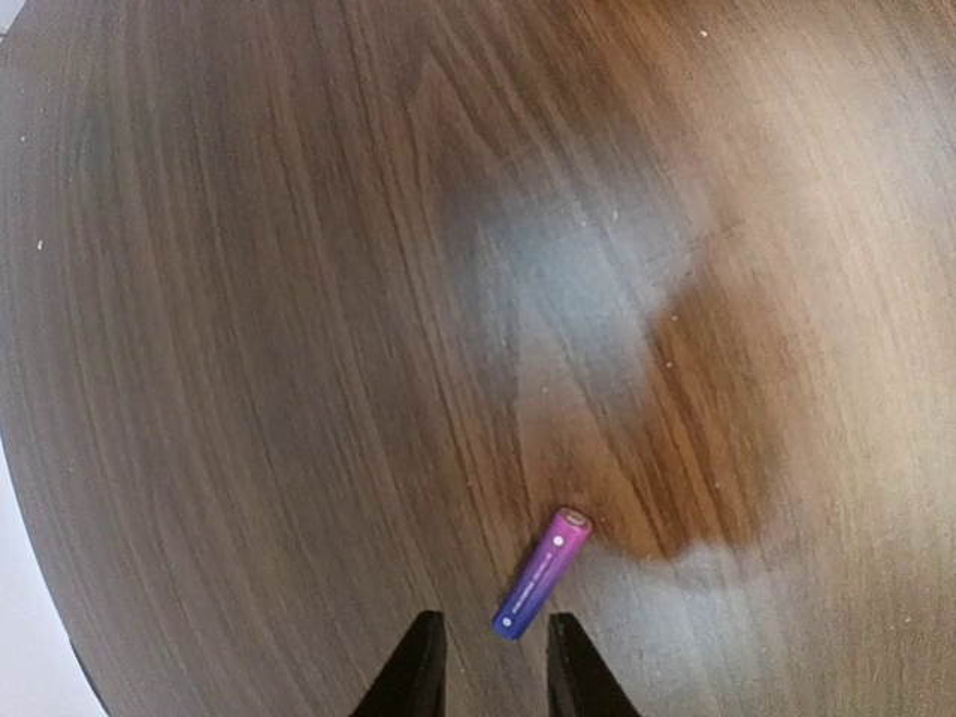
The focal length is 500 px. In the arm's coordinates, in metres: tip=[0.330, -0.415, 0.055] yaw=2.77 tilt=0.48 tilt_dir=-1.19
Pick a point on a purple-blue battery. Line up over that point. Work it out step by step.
Purple-blue battery: at (569, 529)
Spot straight below the gripper: (543, 559)
Offset right in the image ≈ 0.007 m
Offset up in the image ≈ 0.009 m
Image right, in the arm's axes = (cos(yaw), sin(yaw)) = (cos(2.77), sin(2.77)) = (-0.932, 0.363)
Image up, in the arm's axes = (-sin(yaw), cos(yaw)) = (-0.363, -0.932)
Move = offset right × image right + offset up × image up = 0.007 × (-0.932, 0.363) + 0.009 × (-0.363, -0.932) = (-0.010, -0.006) m
Target = tip + move = (0.330, -0.415) + (-0.010, -0.006) = (0.320, -0.421) m
Distance to move = √((-0.010)² + (-0.006)²) = 0.012 m
Lined up before moving (within 0.02 m)? 0.012 < 0.02, so yes
